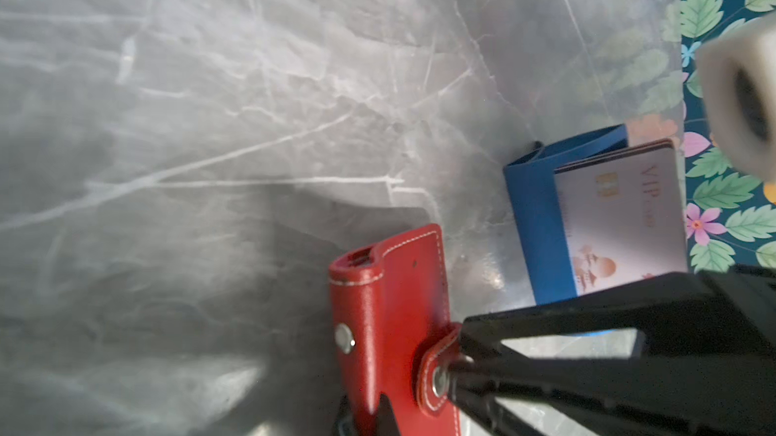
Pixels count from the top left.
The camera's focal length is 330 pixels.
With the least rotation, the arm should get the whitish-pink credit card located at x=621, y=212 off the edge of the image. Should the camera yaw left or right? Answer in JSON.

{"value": "left"}

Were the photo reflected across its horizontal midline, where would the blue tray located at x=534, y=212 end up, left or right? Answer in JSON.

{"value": "right"}

